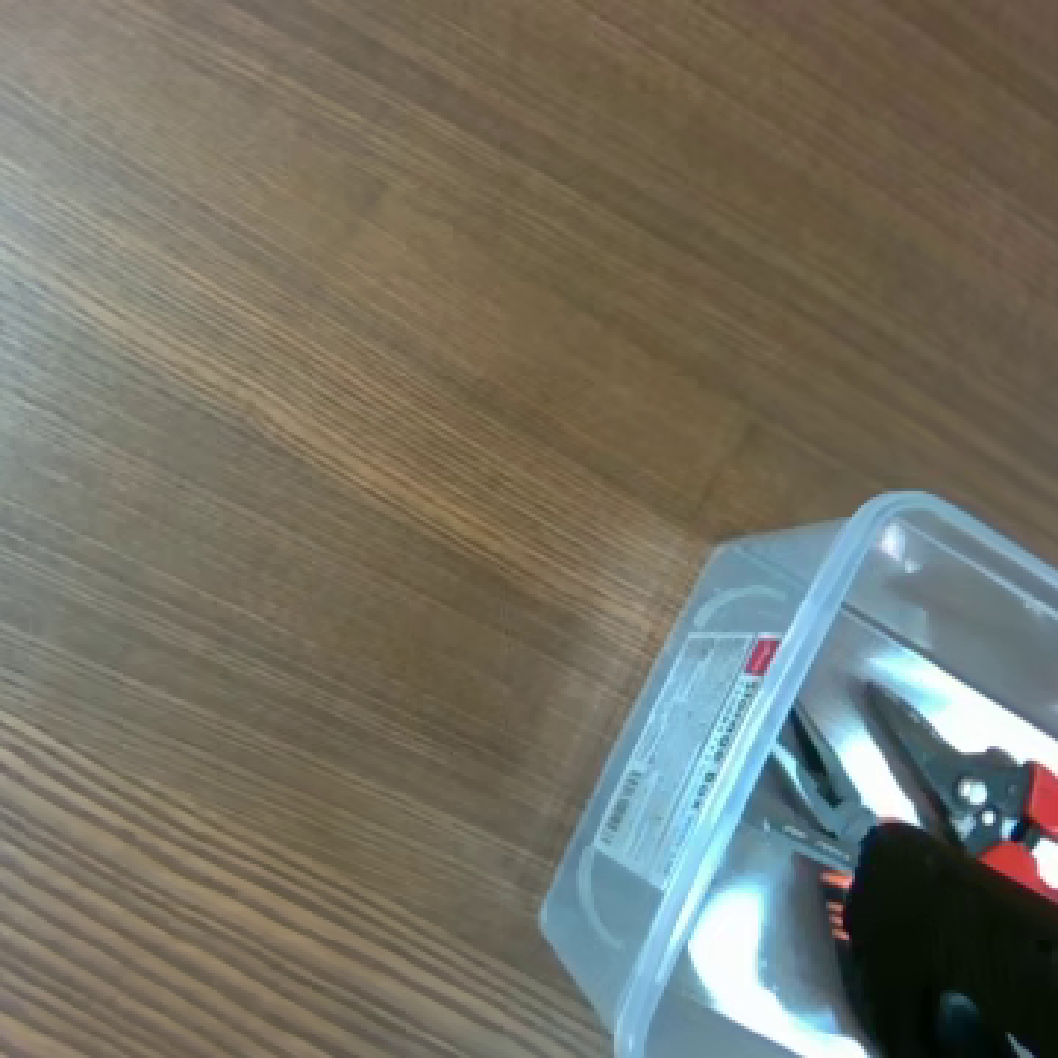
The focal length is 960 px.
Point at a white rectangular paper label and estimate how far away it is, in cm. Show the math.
Pixel: (721, 662)
Opposite edges: (630, 868), (734, 634)
Apparent size = √((734 − 630)² + (868 − 634)²) = 256 px
True size ≈ 7.8 cm
Distance = focal length × true size / apparent size = 960 × 7.8 / 256 = 29.2 cm
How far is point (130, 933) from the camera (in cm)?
31.1
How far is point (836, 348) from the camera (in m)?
0.377
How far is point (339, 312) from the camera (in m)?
0.336
